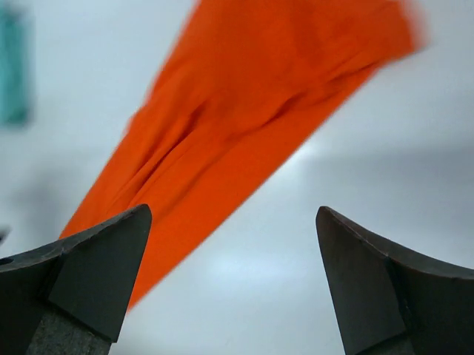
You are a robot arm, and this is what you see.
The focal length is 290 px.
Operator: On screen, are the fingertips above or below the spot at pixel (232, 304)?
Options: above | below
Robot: above
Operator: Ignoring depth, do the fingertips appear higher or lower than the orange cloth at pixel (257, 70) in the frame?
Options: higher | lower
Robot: lower
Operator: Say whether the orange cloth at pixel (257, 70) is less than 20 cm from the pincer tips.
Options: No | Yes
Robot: No
